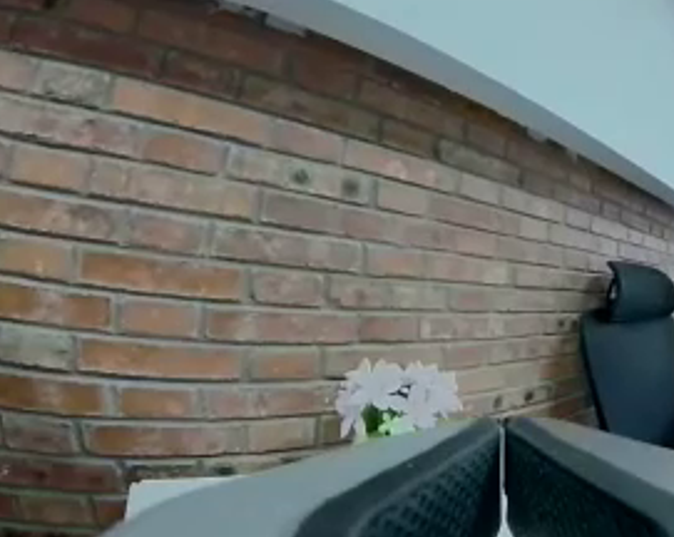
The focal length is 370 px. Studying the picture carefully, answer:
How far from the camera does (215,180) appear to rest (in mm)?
584

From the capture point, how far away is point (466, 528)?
88 millimetres

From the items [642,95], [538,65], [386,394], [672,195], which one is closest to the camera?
[386,394]

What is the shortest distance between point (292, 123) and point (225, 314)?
1.026 ft

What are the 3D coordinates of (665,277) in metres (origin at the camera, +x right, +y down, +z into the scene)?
(0.981, 0.048, 0.848)

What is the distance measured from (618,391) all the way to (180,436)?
95.1 centimetres

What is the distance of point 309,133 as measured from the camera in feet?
2.050

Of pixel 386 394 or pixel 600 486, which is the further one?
pixel 386 394

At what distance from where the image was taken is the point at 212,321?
59.1cm

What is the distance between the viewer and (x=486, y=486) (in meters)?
0.094

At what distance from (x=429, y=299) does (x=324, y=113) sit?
390mm

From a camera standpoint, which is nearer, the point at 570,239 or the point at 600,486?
the point at 600,486

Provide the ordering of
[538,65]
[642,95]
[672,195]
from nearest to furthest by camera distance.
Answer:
[538,65], [642,95], [672,195]

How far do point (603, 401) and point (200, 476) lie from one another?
33.73 inches

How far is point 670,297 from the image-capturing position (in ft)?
2.741

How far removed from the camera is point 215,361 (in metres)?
0.594

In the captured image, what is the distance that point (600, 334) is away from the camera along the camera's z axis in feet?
2.559

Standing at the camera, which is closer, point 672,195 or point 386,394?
point 386,394

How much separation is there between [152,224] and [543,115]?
2.399ft

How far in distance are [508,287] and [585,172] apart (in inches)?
18.02

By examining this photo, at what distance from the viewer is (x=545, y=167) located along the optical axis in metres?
0.820

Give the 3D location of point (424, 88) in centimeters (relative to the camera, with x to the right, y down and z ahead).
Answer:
(15.2, -35.9, 68.9)

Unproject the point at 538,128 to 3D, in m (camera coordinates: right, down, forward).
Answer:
(0.432, -0.322, 0.719)
